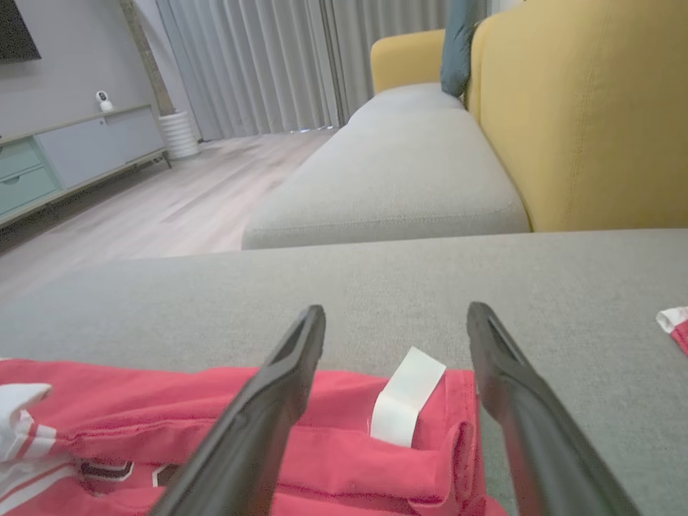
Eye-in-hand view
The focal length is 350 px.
The point at (544, 277) is more remote from the camera than the point at (461, 415) by 13.3 cm.
Of the two, the point at (214, 340) and the point at (178, 31), the one nearest the camera is the point at (214, 340).
Between the point at (271, 54) and the point at (312, 285), the one lying at greater depth is the point at (271, 54).
